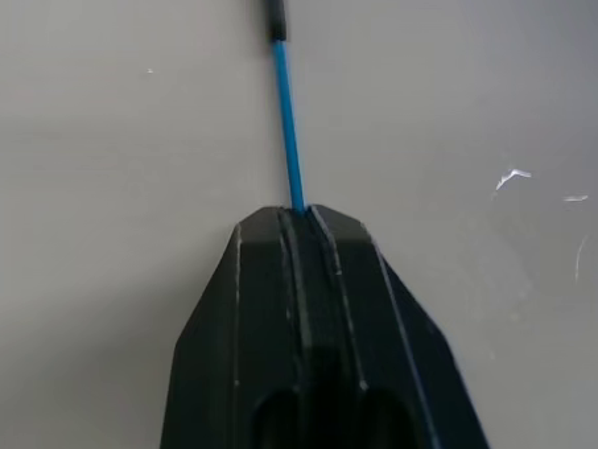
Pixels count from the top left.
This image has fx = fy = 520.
Prompt: how much further back is pixel [83, 279] compared to pixel [222, 284]
Report lengths in millimeters.
Response: 25

Prompt: please estimate depth for pixel [316, 314]
Report lengths in millimeters.
Response: 65

Prompt: Checking: how far is pixel [132, 289] from my camera right now, in millimeters?
Response: 95

Prompt: Where along the depth axis is pixel [131, 160], counting from the camera, in millimeters?
Response: 97

Prompt: Please report the distance between the lens and pixel [308, 93]. Report lengths in millimeters.
Response: 101

